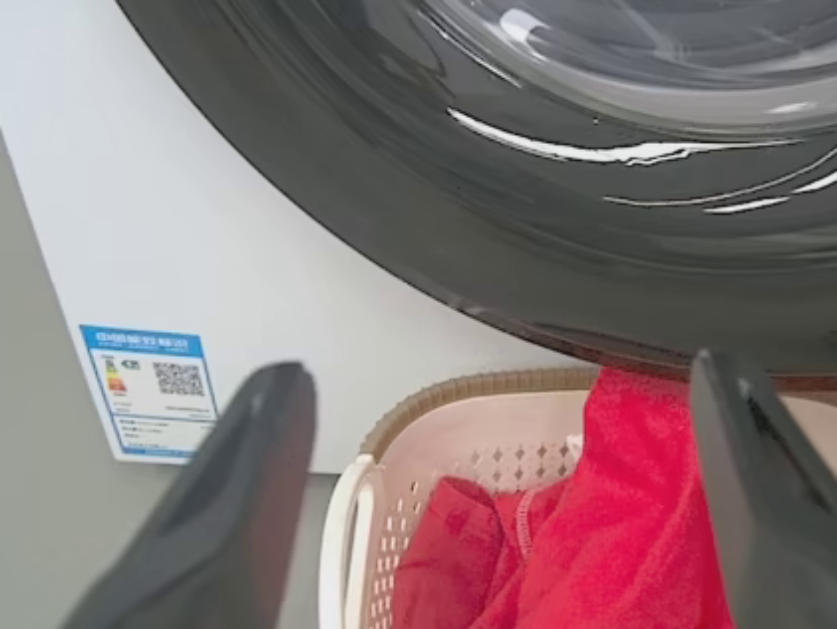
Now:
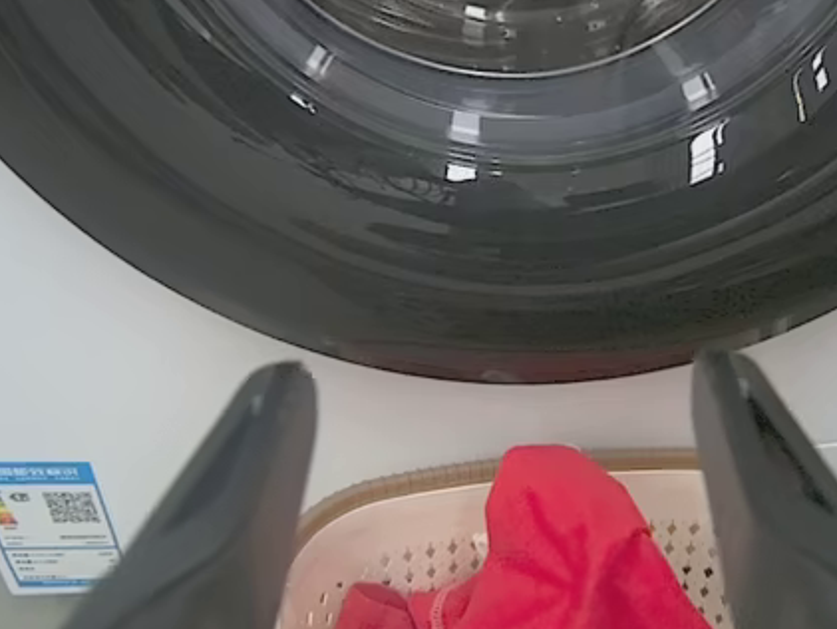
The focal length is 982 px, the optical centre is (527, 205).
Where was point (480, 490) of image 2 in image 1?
[576, 398]
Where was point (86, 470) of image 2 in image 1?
[195, 344]
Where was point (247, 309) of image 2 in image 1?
[364, 194]
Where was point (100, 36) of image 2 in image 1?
out of view
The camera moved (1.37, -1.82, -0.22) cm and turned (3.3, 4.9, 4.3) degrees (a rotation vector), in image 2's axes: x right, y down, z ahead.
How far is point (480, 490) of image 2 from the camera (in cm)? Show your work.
Match in image 1: (576, 398)
Lens distortion: small
Without the rotation = (576, 398) rotated by (-3.3, -4.9, -4.3) degrees = (509, 456)
Shift in y = 456 - 490 = -34 px
Pixels from centre = 456 - 205 = 251 px
Depth = (focal length * move down - pixels from centre * move ahead) / shift = (982 * (-1.82) - 251 * (-0.22)) / (-34) = (-1787.24 - (-55.22)) / (-34) = -1732.02 / (-34) = 50.9 cm
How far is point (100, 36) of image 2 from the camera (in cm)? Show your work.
Match in image 1: out of view, so can't triangulate
Estimated depth ≈ 36.0 cm
